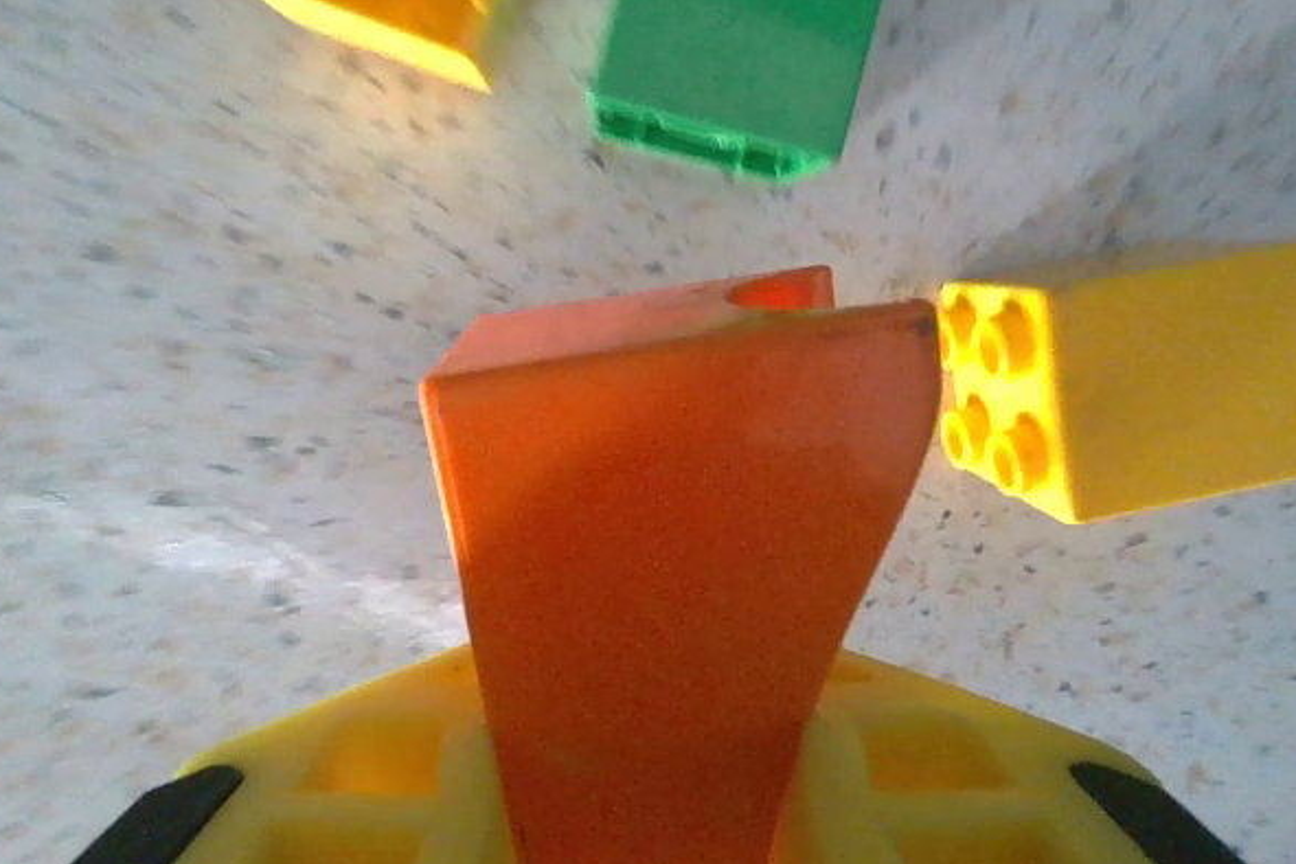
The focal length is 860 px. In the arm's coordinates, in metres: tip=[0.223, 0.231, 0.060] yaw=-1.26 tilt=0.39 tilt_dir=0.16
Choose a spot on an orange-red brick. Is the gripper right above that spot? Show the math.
Orange-red brick: pixel (667, 549)
Spot straight below the gripper: (649, 676)
Offset right in the image ≈ 0.000 m
Offset up in the image ≈ 0.023 m
Image right, in the arm's axes = (cos(yaw), sin(yaw)) = (cos(-1.26), sin(-1.26)) = (0.306, -0.952)
Image up, in the arm's axes = (-sin(yaw), cos(yaw)) = (0.952, 0.306)
Move = offset right * image right + offset up * image up = 0.000 * (0.306, -0.952) + 0.023 * (0.952, 0.306) = (0.022, 0.007) m
New position = tip + move = (0.223, 0.231) + (0.022, 0.007) = (0.245, 0.238) m
Distance to move = sqrt(0.022^2 + 0.007^2) = 0.023 m
Lined up (within 0.02 m)? 0.023 >= 0.02, so no
